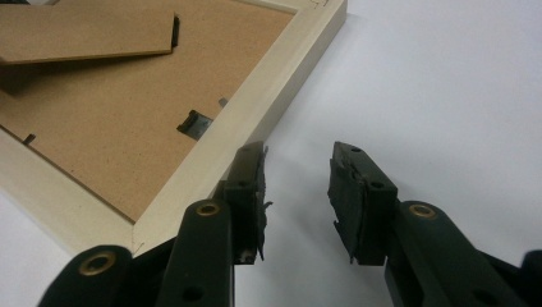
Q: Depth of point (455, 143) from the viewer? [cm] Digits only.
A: 13.9
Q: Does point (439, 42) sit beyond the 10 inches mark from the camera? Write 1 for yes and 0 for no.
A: 0
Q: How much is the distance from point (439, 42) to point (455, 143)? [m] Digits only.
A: 0.073
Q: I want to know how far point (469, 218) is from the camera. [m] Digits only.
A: 0.122
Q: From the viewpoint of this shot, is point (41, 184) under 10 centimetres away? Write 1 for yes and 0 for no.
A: 0
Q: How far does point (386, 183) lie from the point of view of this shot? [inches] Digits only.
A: 2.9
